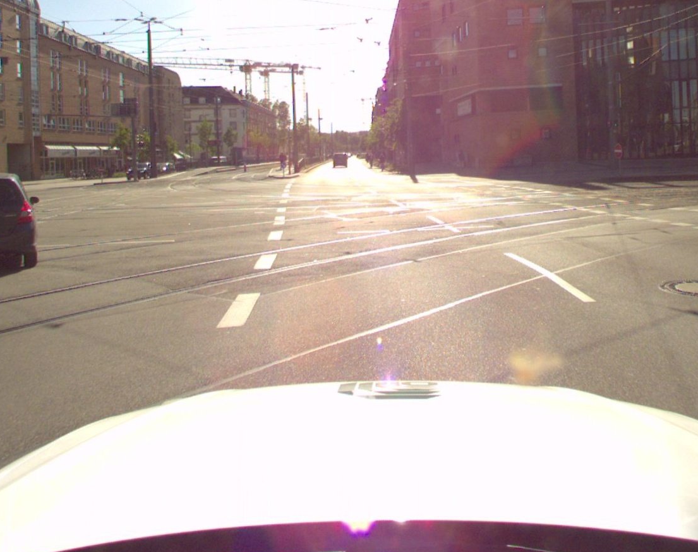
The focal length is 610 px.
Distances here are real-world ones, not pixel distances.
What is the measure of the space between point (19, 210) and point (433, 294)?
6.38 m

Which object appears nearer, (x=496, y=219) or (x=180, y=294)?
(x=180, y=294)

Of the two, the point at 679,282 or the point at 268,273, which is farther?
the point at 268,273

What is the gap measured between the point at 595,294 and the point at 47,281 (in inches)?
284

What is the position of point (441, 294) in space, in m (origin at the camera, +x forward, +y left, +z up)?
(6.57, -1.00, -0.17)

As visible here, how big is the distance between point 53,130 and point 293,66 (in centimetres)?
3926

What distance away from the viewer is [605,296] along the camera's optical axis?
6.04 m

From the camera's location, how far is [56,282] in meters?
8.67

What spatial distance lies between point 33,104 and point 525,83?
189 ft

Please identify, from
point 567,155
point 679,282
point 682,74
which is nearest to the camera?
point 679,282

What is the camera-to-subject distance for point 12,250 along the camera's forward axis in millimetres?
9271

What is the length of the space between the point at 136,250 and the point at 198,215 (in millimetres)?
6665

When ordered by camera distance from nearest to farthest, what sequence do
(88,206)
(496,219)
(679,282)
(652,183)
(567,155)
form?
(679,282) → (496,219) → (652,183) → (88,206) → (567,155)

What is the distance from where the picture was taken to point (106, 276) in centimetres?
916

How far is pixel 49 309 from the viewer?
7254mm

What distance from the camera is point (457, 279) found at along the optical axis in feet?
23.8

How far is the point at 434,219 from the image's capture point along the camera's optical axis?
45.5 ft

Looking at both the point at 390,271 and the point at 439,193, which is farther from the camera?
the point at 439,193

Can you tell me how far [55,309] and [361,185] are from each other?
76.0 ft

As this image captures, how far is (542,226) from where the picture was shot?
39.3 feet

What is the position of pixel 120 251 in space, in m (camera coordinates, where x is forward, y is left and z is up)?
(11.49, 4.10, 0.48)

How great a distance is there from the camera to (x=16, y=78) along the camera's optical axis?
6833cm

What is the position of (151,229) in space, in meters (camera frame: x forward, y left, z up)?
(14.69, 4.57, 1.11)
